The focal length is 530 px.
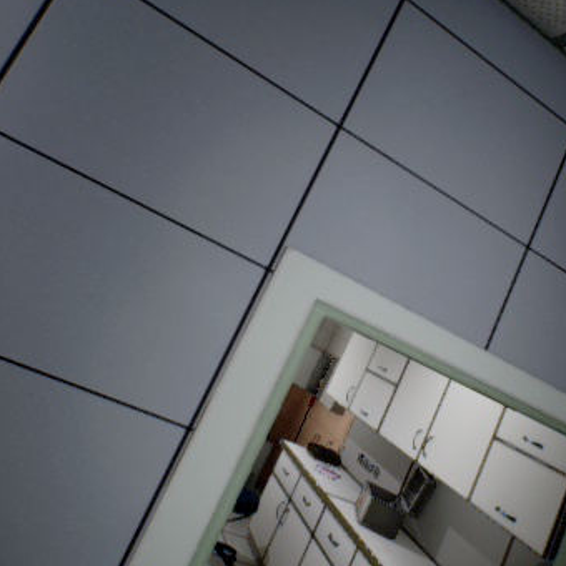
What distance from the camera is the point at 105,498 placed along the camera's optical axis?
150cm

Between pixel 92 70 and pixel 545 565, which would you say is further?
pixel 545 565

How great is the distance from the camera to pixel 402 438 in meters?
3.92

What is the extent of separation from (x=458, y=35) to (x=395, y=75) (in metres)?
0.29

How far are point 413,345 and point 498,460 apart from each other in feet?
5.74

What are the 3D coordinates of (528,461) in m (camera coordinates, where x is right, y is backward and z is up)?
(1.33, -2.80, -0.96)

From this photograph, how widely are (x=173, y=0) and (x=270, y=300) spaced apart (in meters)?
0.87

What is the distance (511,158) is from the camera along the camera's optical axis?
1.77 m

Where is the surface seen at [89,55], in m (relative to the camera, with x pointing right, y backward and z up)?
(-0.49, -1.40, 0.59)

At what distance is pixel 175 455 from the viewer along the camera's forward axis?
60.6 inches

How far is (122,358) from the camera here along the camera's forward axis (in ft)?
4.87

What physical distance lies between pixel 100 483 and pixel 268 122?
108 cm

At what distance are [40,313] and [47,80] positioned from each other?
23.1 inches

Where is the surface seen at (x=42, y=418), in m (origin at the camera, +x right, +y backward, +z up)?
(-0.59, -1.45, -0.33)

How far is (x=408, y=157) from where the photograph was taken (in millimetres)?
1663

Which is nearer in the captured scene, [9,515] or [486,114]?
[9,515]

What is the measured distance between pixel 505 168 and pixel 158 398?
52.6 inches

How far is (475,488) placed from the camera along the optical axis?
307cm

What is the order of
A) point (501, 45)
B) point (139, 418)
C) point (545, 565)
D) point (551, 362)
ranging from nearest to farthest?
1. point (139, 418)
2. point (501, 45)
3. point (551, 362)
4. point (545, 565)

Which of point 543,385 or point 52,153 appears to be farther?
point 543,385

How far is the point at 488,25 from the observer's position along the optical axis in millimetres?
1709

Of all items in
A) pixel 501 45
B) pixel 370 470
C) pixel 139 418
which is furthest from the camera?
pixel 370 470

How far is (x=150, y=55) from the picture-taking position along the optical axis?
4.73ft
